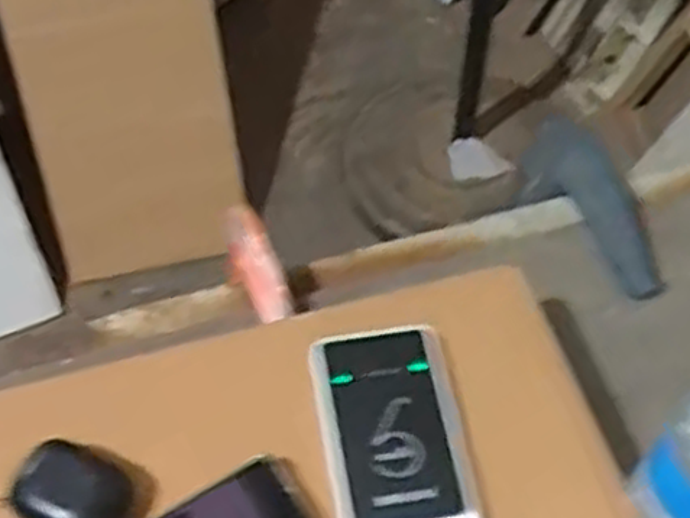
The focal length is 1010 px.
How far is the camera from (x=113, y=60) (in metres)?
1.499

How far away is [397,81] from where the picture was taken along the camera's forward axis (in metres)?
1.734

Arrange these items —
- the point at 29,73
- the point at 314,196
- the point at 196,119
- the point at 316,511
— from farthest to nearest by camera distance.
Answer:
1. the point at 314,196
2. the point at 196,119
3. the point at 29,73
4. the point at 316,511

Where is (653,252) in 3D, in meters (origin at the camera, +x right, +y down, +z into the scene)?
(0.220, -0.004, 0.724)

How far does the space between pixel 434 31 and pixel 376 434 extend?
51.76 inches

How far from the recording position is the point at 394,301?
60.1 centimetres

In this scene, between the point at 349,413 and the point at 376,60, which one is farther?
the point at 376,60

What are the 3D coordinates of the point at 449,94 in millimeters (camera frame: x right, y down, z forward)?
(173, -272, 1693)

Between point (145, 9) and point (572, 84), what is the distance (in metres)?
0.768

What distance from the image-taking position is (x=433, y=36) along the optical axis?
1.761 meters

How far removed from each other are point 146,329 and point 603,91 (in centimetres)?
130.5

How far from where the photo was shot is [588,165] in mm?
754

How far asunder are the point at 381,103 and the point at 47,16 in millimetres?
577

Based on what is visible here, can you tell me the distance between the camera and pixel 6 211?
5.014ft

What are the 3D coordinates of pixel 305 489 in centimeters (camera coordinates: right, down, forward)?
(-2.1, 12.2, 52.7)

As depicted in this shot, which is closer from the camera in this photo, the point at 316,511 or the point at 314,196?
the point at 316,511

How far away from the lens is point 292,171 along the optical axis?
1.747m

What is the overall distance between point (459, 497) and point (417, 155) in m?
1.112

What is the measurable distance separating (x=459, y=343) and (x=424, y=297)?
0.038 metres

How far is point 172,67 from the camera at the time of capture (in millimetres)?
1551

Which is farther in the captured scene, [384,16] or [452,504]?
[384,16]

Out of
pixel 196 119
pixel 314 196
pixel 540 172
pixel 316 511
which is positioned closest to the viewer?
pixel 316 511

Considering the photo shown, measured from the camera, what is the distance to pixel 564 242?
73.6 centimetres
